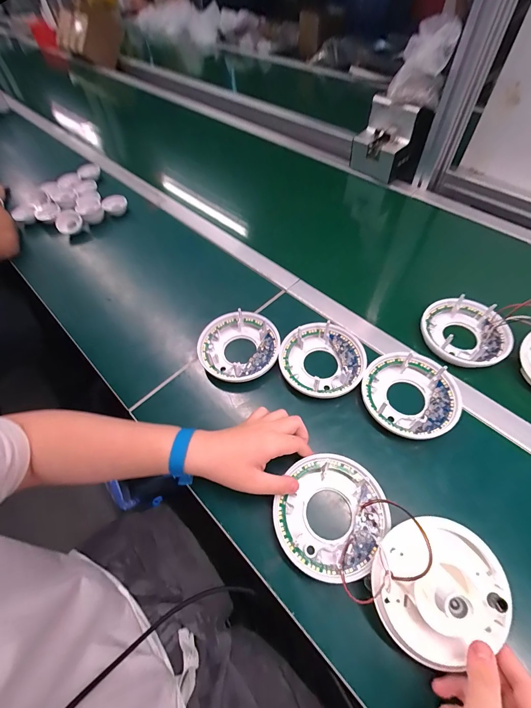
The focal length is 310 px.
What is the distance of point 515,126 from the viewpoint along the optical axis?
67.9cm

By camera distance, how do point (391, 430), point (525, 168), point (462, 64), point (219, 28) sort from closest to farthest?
point (391, 430) → point (462, 64) → point (525, 168) → point (219, 28)

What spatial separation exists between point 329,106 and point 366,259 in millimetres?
664

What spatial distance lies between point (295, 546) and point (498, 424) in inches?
12.41

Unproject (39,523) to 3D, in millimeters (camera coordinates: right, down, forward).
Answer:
(-346, 260, 479)

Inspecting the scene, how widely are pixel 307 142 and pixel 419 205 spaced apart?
502 millimetres

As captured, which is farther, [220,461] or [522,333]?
[522,333]

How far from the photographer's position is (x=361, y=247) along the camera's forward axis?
1.008 m

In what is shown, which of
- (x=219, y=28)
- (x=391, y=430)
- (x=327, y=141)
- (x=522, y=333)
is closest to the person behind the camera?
(x=391, y=430)

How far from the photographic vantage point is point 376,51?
42.06 inches

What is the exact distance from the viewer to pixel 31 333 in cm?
82.2

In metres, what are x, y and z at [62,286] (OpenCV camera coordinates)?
(-0.486, -0.163, 0.747)

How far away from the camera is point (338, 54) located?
1137 mm

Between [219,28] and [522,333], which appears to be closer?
[522,333]

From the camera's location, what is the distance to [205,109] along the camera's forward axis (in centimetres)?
93.4

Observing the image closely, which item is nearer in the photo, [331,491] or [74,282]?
[331,491]

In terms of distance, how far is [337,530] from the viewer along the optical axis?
1.232 ft

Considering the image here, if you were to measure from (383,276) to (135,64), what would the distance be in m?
1.139

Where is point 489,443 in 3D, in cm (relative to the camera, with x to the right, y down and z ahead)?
(29.8, 12.0, 41.6)

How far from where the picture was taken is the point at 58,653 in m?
0.275

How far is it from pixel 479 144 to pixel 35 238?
1.046m

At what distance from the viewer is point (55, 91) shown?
1.560 m

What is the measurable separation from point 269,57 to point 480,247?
114.3cm
